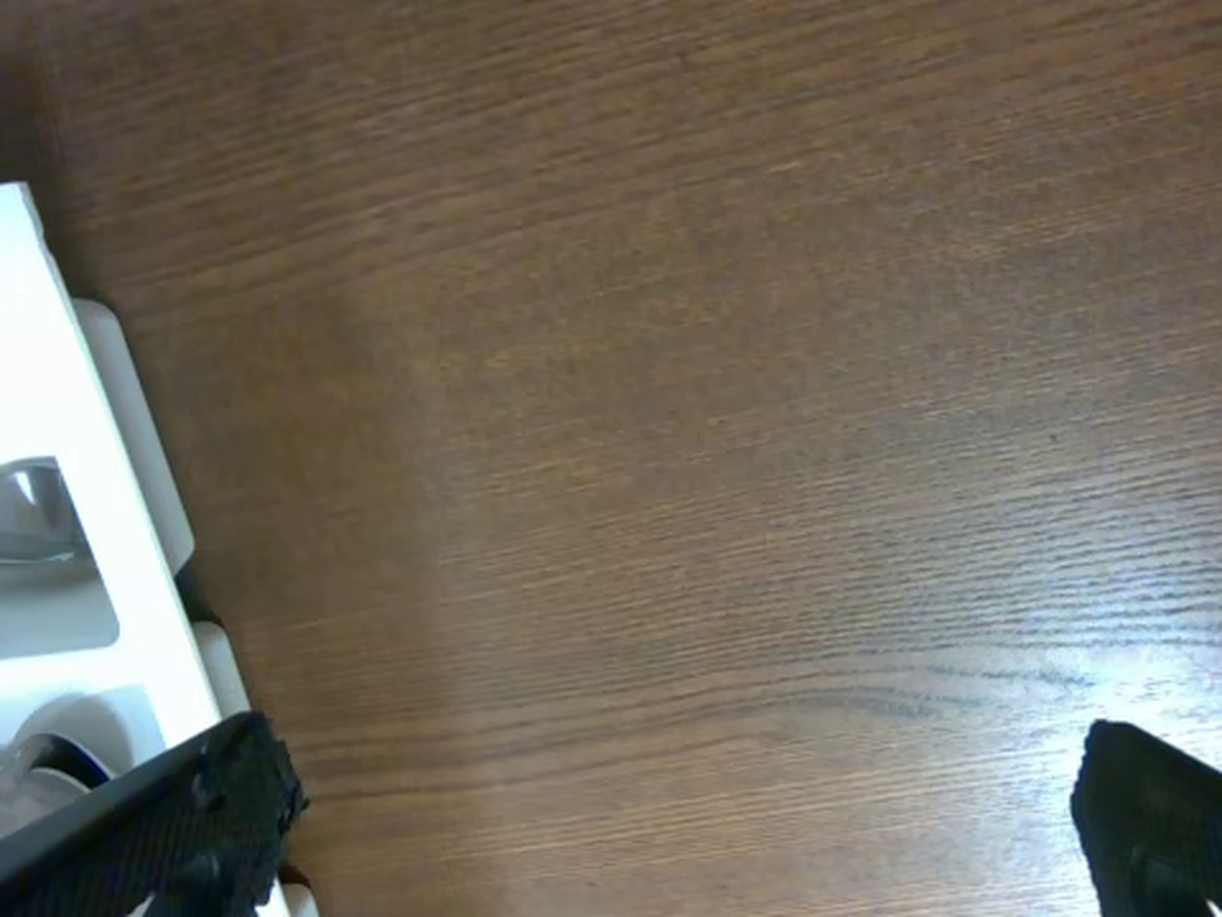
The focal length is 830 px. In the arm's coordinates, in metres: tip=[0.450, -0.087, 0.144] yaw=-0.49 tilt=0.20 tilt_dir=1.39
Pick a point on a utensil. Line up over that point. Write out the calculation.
Utensil: pixel (8, 523)
Where the gripper would land: (711, 452)
Offset right in the picture ≈ -0.221 m
Offset up in the picture ≈ -0.027 m
Picture right, in the arm's axes = (cos(yaw), sin(yaw)) = (cos(-0.49), sin(-0.49)) = (0.882, -0.471)
Picture up, in the arm's axes = (-sin(yaw), cos(yaw)) = (0.471, 0.882)
Move = offset right * picture right + offset up * picture up = -0.221 * (0.882, -0.471) + (-0.027) * (0.471, 0.882) = (-0.208, 0.080) m
Target = tip + move = (0.450, -0.087) + (-0.208, 0.080) = (0.242, -0.007) m
Distance to move = sqrt((-0.208)^2 + 0.080^2) = 0.223 m
Already lined up (within 0.02 m)? 0.223 >= 0.02, so no
